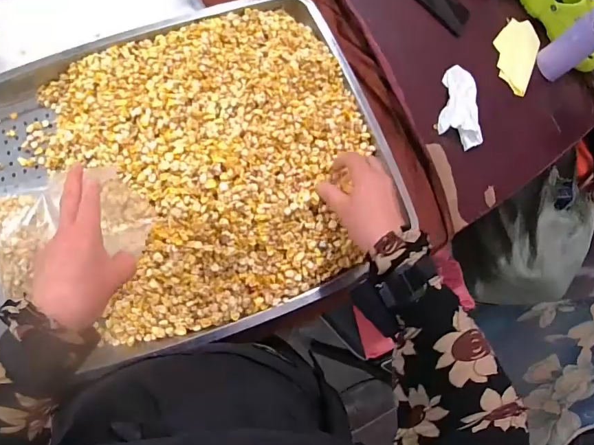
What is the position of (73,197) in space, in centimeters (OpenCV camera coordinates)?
(-18.8, -1.9, 32.2)

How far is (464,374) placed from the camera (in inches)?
13.60

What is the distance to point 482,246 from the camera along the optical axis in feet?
3.635

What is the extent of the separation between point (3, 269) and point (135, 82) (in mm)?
278

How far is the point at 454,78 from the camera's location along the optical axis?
642 mm

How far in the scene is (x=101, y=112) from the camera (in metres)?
0.448

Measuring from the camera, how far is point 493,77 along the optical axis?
706 mm

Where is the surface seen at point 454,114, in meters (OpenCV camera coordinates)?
(0.260, -0.155, 0.627)

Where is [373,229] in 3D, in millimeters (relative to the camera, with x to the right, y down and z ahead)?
(76, 8, 412)

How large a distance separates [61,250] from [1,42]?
370mm

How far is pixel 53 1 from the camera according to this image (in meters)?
0.463

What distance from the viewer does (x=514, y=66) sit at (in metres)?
0.722

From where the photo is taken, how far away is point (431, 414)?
361 mm

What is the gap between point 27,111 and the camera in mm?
452
